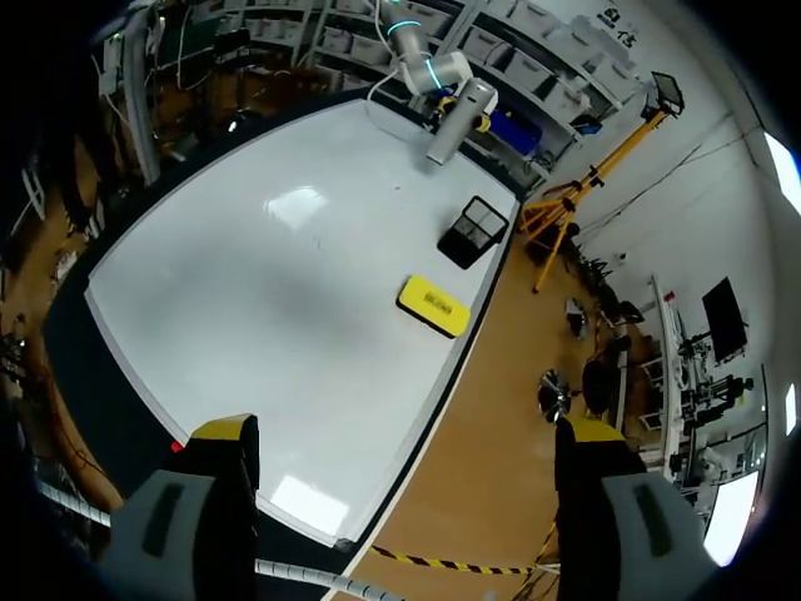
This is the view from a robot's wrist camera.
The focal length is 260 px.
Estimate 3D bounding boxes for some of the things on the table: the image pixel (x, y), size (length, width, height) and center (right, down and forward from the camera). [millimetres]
1. yellow whiteboard eraser: [419, 297]; [111, 55, 27]; [48, 14, 394] mm

